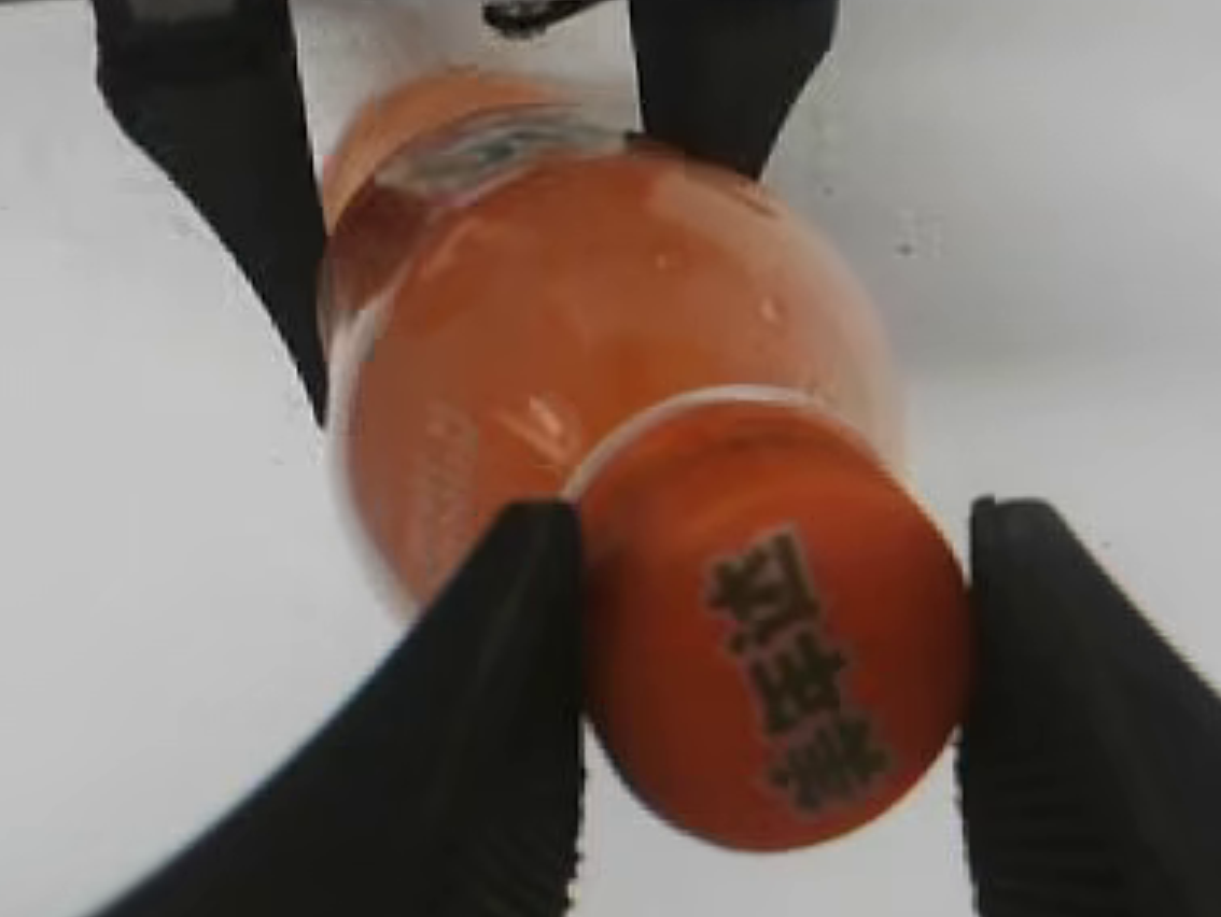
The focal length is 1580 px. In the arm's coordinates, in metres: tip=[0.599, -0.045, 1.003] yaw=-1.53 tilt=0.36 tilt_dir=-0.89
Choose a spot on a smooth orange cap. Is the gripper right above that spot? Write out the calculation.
Smooth orange cap: at (786, 673)
Spot straight below the gripper: (780, 635)
Gap right in the image: about -0.003 m
Gap up in the image: about 0.003 m
Image right, in the arm's axes = (cos(yaw), sin(yaw)) = (cos(-1.53), sin(-1.53)) = (0.041, -0.999)
Image up, in the arm's axes = (-sin(yaw), cos(yaw)) = (0.999, 0.041)
Move = gap right * image right + gap up * image up = -0.003 * (0.041, -0.999) + 0.003 * (0.999, 0.041) = (0.003, 0.003) m
New position = tip + move = (0.599, -0.045) + (0.003, 0.003) = (0.602, -0.042) m
Distance to move = sqrt(0.003^2 + 0.003^2) = 0.004 m
Lined up (within 0.02 m)? 0.004 < 0.02, so yes
